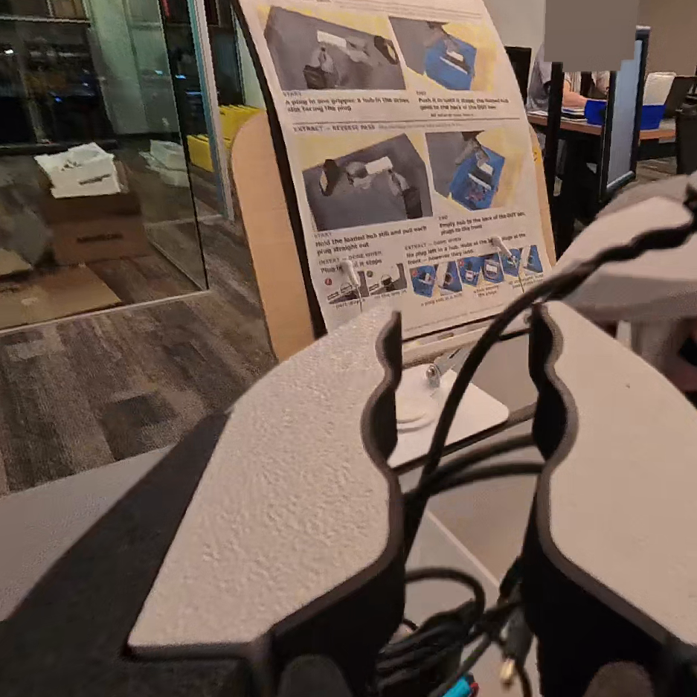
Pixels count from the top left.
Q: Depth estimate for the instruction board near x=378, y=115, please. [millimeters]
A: 557 mm
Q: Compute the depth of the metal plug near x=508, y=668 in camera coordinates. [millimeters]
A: 406 mm
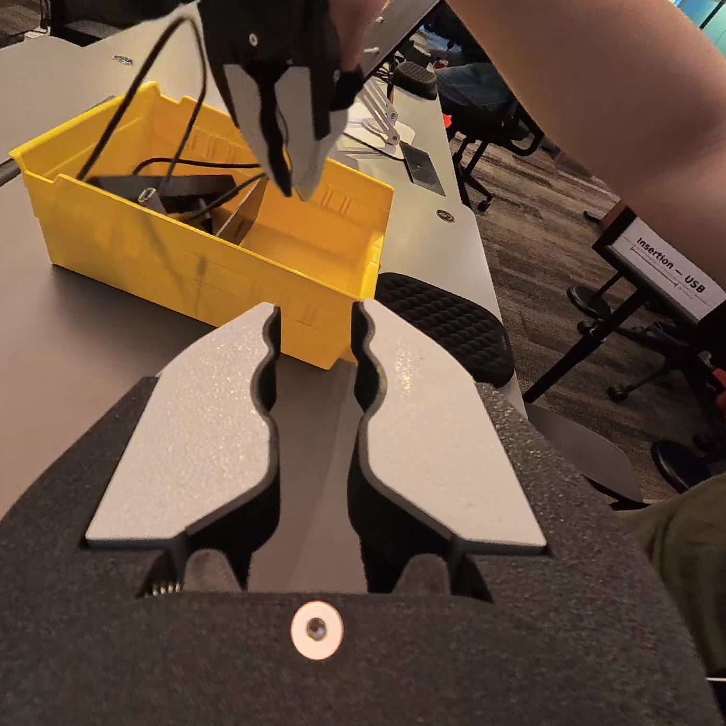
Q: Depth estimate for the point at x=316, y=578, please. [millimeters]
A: 284 mm
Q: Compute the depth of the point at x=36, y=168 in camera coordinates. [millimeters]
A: 284 mm
